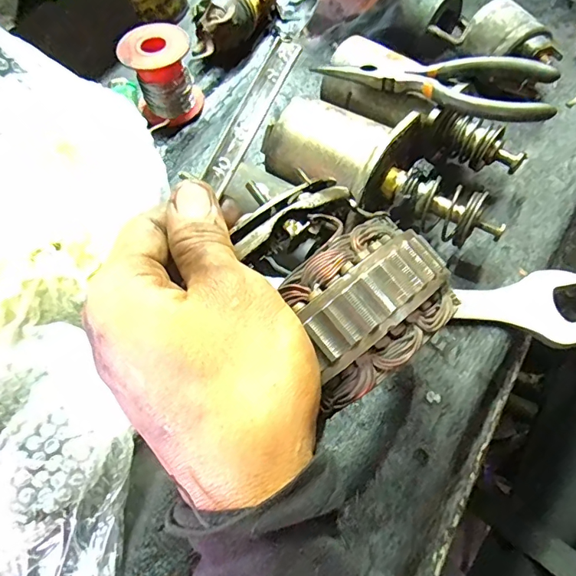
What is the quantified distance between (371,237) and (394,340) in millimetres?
44

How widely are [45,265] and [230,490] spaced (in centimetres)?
18.7

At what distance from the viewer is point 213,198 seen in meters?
0.193

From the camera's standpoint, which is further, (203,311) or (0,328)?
(0,328)

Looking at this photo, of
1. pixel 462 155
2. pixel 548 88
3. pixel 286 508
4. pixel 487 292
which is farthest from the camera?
pixel 548 88

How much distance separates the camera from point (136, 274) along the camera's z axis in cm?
16.5

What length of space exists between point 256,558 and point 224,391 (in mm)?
47

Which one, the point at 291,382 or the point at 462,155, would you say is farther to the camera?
the point at 462,155

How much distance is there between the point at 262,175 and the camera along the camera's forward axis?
292 mm

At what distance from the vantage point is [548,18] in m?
0.421

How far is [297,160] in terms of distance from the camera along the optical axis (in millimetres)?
292

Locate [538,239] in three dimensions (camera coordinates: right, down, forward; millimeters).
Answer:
(166, -32, 304)

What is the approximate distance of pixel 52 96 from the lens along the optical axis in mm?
262

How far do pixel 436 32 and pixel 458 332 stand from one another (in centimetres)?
25.4

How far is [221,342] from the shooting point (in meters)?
0.144

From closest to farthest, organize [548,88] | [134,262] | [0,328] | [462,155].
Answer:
[134,262]
[0,328]
[462,155]
[548,88]

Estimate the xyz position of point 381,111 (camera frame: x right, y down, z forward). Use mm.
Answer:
(66, -124, 322)

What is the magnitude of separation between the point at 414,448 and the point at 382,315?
4.37 inches

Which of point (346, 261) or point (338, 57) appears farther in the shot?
point (338, 57)

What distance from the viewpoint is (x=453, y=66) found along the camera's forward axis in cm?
29.6

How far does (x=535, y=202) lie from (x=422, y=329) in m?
0.200

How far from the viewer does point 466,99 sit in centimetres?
27.6

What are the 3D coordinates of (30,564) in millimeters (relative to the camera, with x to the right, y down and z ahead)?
(-115, 123, 204)
